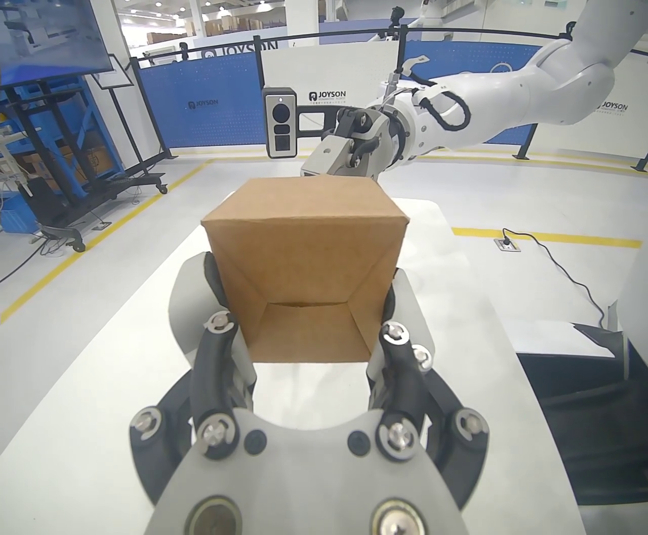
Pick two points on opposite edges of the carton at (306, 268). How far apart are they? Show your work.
Actual span: about 7.3 cm
Opposite edges: (218, 268), (394, 268)
Span in pixels = 394 - 218 = 176 px
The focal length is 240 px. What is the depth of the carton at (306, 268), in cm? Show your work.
Depth = focal length * actual span / span in pixels = 240 * 7.3 / 176 = 10.0 cm
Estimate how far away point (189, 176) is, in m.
2.698
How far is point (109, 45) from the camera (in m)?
2.272
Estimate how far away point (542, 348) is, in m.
0.562
